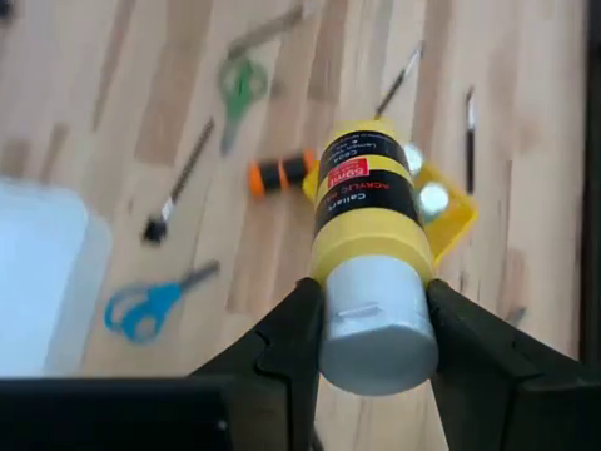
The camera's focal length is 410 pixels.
(1) Taking horizontal pixel position as a number rising toward the right, does the blue scissors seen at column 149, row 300 score lower than the white cap seen at column 380, row 345? Format: JSON
Solution: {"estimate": "yes"}
(2) If the camera faces along -z, as in OpenGL, which would have the smaller z coordinate, the yellow paint bottle seen at column 372, row 252 or the blue scissors? Format: JSON
Solution: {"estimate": "the blue scissors"}
(3) If I tell someone to run a cable straight from the camera to one object, which needs more cable, the white cap seen at column 380, row 345 or the blue scissors? Format: JSON
Solution: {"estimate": "the blue scissors"}
(4) In standard image coordinates, is the x value of the blue scissors greater than half the image width? Format: JSON
Solution: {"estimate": "no"}
